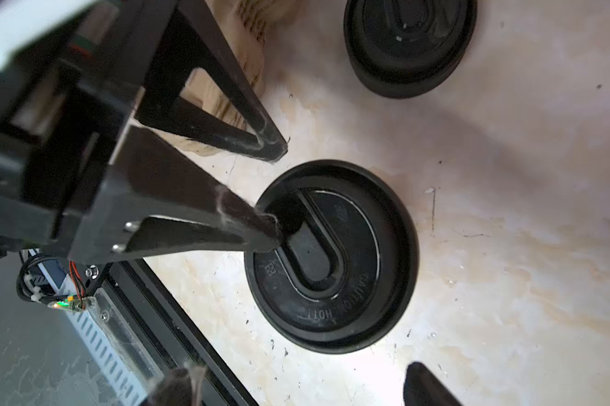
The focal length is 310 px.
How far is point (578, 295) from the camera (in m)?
0.20
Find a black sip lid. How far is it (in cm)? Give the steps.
Location: (333, 256)
Opposite edges: (310, 350), (354, 164)
Apparent size = sqrt((354 - 310)^2 + (350 - 164)^2) = 191 px
Physical size: about 8.4 cm
Distance = focal length * physical size / apparent size = 310 * 8.4 / 191 = 13.6 cm
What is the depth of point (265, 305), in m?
0.15
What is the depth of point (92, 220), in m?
0.09
